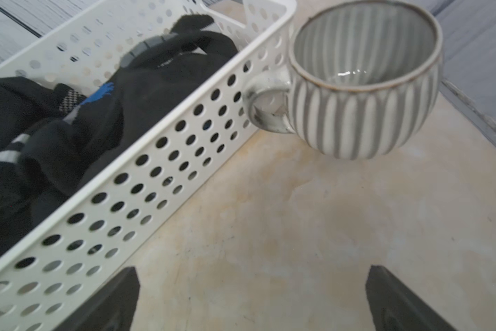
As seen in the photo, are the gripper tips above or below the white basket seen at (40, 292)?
The gripper tips appear above the white basket seen at (40, 292) in the photo.

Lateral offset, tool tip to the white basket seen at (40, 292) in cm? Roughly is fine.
Something like 12cm to the left.

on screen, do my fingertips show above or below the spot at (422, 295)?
The fingertips appear above the spot at (422, 295) in the picture.

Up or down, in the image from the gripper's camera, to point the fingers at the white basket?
Down from the camera's view.

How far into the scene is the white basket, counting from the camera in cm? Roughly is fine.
13cm, roughly.

